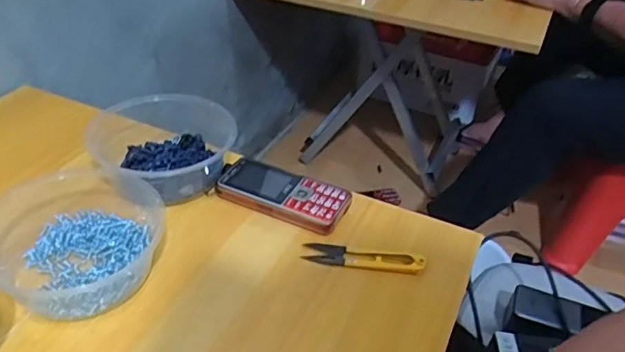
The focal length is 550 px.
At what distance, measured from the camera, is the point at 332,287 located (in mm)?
457

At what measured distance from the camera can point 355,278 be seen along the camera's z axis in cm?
47.0

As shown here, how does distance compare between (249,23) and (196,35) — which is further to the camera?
(249,23)

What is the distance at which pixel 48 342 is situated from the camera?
399mm

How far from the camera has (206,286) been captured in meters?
0.450

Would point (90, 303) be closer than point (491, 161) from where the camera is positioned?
Yes

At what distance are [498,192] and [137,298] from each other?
83.0 cm

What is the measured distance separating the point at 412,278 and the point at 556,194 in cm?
102.2

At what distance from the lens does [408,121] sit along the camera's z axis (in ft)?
4.692

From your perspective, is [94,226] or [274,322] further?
[94,226]

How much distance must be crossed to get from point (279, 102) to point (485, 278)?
3.129 feet

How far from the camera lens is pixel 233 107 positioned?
4.330 feet

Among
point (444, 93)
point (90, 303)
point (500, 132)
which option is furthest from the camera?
point (444, 93)

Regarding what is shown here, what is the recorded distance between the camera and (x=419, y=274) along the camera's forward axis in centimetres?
47.7

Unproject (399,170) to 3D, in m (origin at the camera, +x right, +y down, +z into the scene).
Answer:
(0.236, -0.014, 1.519)

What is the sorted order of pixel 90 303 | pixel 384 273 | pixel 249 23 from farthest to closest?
1. pixel 249 23
2. pixel 384 273
3. pixel 90 303

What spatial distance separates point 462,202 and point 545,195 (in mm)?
368

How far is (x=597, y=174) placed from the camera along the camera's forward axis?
110.3 cm

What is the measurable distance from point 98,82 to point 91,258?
1.507ft

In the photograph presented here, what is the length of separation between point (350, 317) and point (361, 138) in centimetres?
112.9

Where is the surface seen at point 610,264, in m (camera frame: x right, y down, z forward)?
(0.664, 0.198, 1.251)

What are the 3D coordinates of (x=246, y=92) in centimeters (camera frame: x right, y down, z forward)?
(-16.8, -21.2, 139.2)

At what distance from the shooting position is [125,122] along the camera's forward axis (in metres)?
0.651
